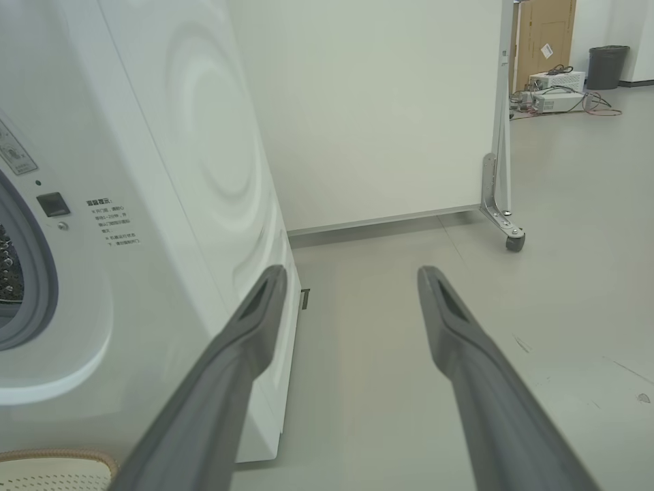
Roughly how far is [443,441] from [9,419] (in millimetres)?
614

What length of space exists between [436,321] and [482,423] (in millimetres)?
34

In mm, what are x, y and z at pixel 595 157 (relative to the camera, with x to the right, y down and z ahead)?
(1225, -406, 1515)

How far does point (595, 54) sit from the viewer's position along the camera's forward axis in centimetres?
318.5

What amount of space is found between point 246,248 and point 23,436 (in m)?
0.406

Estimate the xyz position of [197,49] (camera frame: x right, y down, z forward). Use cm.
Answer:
(-16.4, -24.5, 44.1)

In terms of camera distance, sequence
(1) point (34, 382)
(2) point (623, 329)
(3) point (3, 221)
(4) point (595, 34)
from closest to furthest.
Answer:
(3) point (3, 221) < (1) point (34, 382) < (2) point (623, 329) < (4) point (595, 34)

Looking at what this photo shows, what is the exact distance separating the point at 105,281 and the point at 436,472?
0.492 meters

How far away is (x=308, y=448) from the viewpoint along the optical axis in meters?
0.527

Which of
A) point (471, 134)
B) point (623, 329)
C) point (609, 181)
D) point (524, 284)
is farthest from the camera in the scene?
point (609, 181)

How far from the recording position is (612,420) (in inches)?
18.53

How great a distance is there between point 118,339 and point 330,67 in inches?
32.35

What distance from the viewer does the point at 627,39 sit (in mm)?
3039

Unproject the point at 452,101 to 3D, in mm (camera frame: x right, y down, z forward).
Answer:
(345, -397, 949)

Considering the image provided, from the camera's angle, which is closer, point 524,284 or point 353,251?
point 524,284

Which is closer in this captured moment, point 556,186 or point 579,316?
point 579,316

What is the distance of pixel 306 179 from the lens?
1.051m

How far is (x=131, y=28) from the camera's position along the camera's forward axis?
30.5 cm

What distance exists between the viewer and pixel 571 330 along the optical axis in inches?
25.39

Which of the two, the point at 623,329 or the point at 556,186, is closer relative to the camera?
the point at 623,329

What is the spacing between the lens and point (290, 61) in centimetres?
90.4

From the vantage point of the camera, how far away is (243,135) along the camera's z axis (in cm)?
58.7

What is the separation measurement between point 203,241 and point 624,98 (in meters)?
3.711
